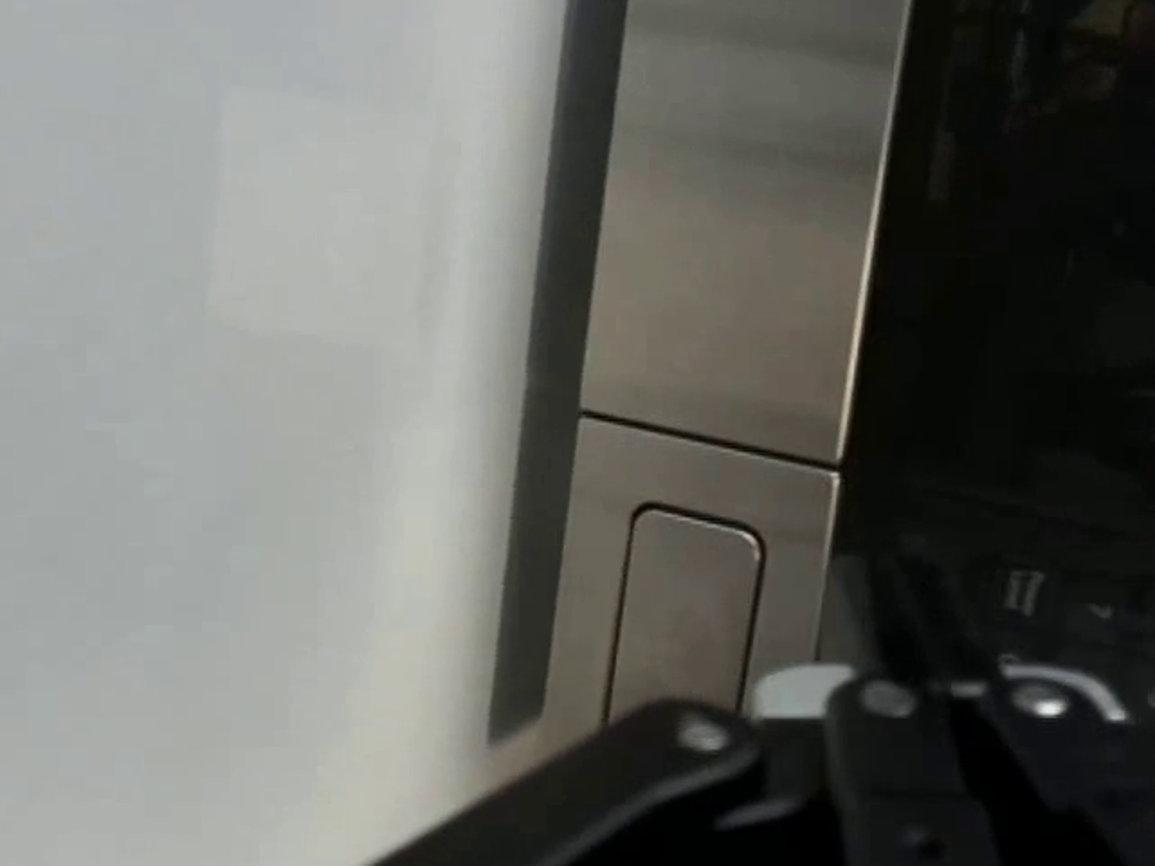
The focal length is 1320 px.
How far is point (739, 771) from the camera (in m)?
0.119
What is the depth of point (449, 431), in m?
0.280
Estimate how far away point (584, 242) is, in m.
0.291
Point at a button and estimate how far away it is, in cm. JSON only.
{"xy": [683, 611], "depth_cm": 29.5}
